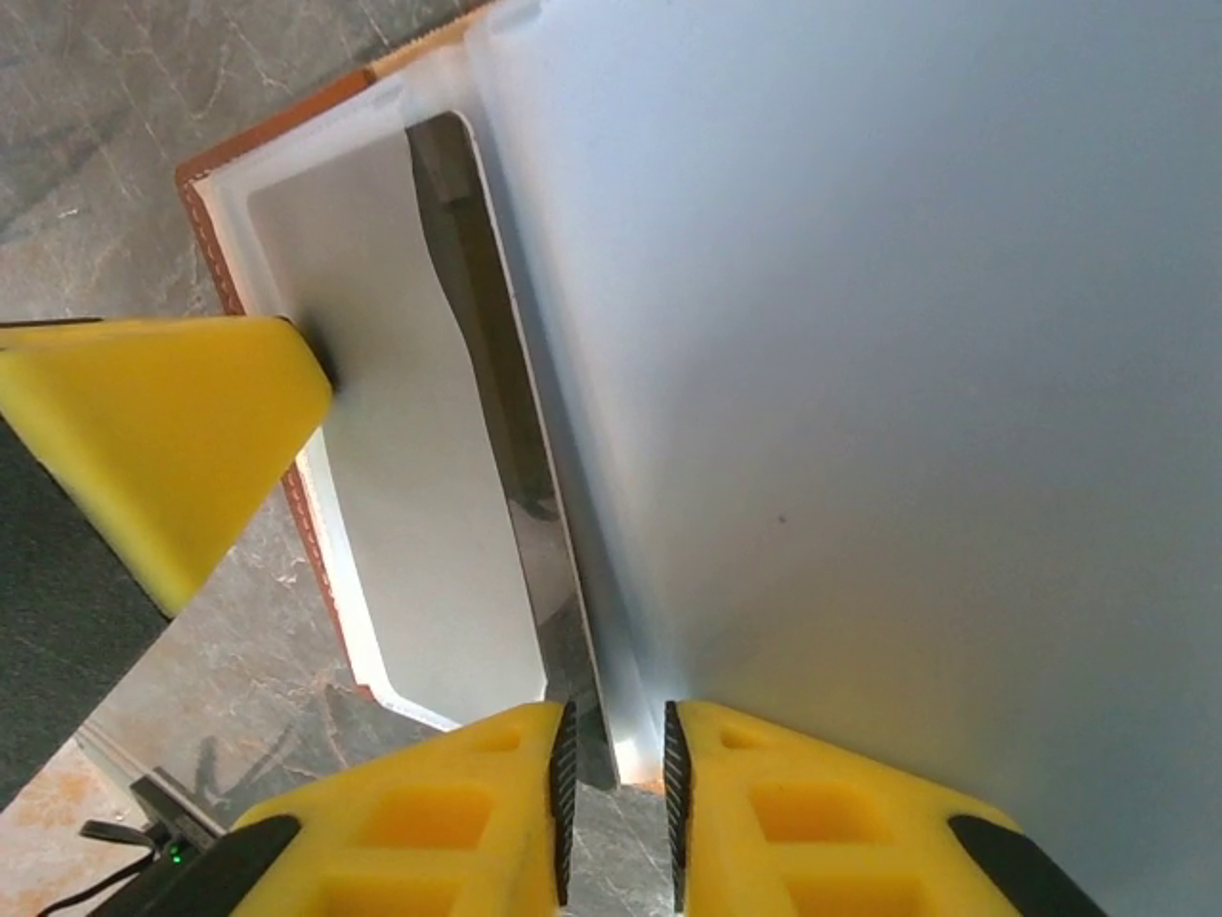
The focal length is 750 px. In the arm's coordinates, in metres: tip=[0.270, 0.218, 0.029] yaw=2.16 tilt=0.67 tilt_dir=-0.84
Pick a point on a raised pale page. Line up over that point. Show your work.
Raised pale page: pixel (860, 383)
Where the gripper would land: (671, 680)
Error right in the picture ≈ 0.018 m
Error up in the picture ≈ 0.049 m
Picture right, in the arm's axes = (cos(yaw), sin(yaw)) = (cos(2.16), sin(2.16)) = (-0.556, 0.831)
Picture up, in the arm's axes = (-sin(yaw), cos(yaw)) = (-0.831, -0.556)
Move = error right * picture right + error up * picture up = 0.018 * (-0.556, 0.831) + 0.049 * (-0.831, -0.556) = (-0.051, -0.012) m
Target = tip + move = (0.270, 0.218) + (-0.051, -0.012) = (0.219, 0.206) m
Distance to move = sqrt((-0.051)^2 + (-0.012)^2) = 0.052 m
Lined up already (within 0.02 m)? 0.052 >= 0.02, so no
